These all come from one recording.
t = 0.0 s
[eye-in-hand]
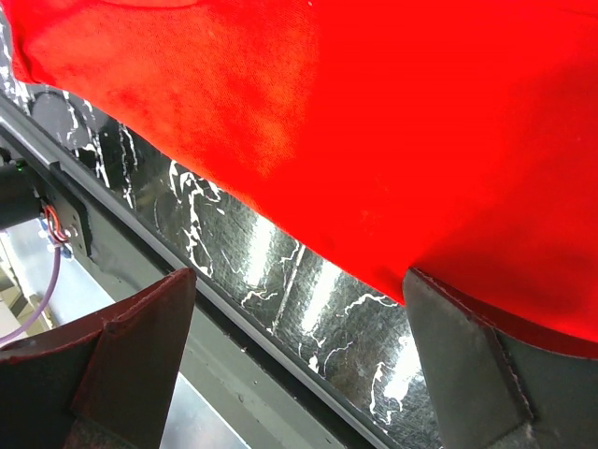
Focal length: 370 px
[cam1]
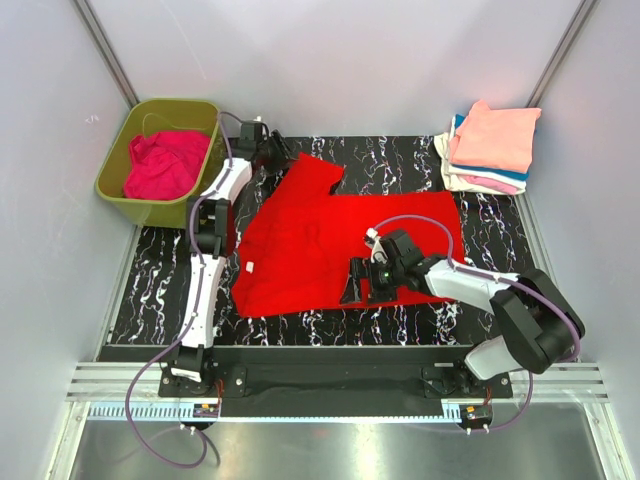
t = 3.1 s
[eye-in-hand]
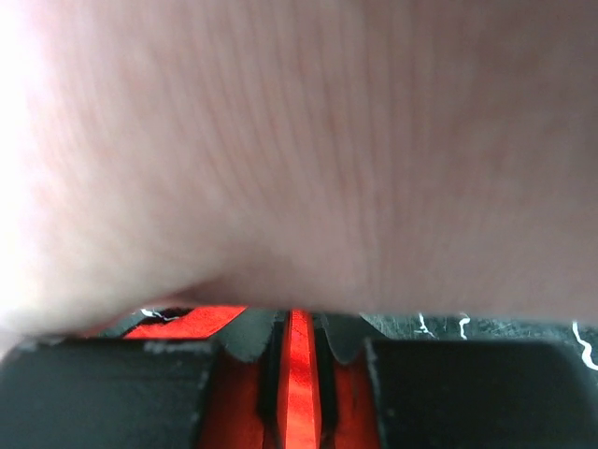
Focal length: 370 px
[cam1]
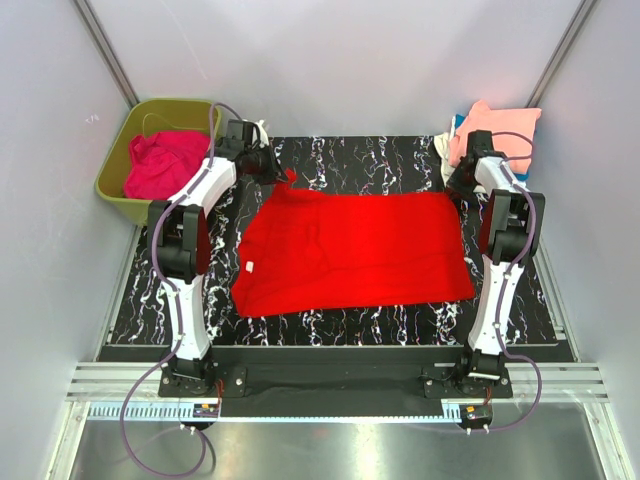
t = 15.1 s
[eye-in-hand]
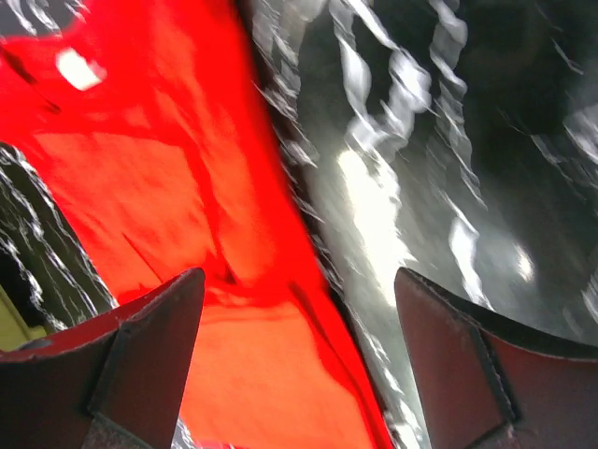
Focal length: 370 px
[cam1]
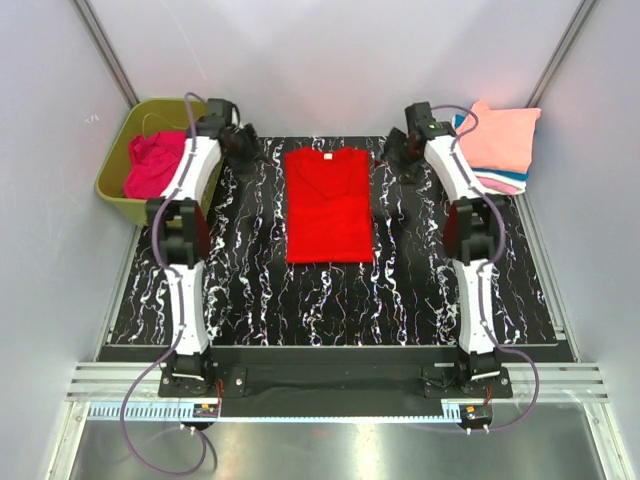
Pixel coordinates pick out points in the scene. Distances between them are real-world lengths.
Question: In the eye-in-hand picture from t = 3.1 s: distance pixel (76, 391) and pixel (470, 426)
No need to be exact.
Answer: approx. 3 cm

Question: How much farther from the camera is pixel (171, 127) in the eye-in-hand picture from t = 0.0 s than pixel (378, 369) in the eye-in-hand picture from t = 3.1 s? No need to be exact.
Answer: 16 cm

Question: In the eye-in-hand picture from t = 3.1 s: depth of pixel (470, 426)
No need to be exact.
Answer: approx. 3 cm

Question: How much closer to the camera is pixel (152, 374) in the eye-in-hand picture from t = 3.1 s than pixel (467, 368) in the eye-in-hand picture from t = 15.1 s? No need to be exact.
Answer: 5 cm

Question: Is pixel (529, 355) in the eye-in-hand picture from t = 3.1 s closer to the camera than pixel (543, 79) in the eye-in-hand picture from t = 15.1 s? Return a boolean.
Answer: true

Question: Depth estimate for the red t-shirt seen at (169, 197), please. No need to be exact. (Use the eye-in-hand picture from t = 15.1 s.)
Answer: approx. 27 cm

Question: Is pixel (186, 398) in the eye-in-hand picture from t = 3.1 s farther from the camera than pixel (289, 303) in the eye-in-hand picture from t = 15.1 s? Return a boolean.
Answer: false

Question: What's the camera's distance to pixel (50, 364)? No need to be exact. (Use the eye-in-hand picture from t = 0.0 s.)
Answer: approx. 6 cm

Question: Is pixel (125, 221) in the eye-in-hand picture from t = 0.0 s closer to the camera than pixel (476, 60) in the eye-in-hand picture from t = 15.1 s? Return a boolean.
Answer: false

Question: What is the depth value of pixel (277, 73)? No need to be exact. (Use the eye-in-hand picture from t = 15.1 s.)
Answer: approx. 20 cm

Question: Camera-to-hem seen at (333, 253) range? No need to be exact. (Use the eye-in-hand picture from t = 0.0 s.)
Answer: approx. 17 cm

